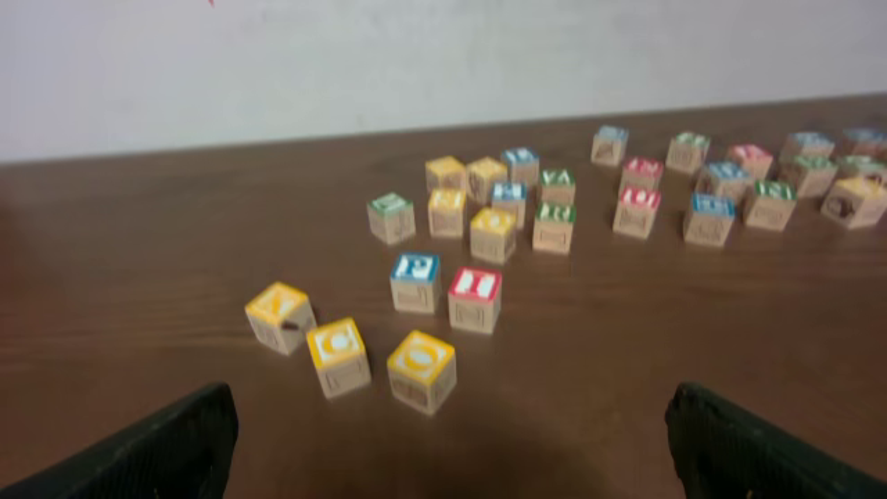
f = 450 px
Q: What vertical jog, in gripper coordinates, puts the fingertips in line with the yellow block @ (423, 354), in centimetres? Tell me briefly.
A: The gripper should go 9.5 cm down.
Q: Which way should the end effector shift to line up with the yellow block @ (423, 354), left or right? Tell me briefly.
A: I'm going with left.
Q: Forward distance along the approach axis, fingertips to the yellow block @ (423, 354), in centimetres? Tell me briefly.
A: Around 13.5 cm to go.
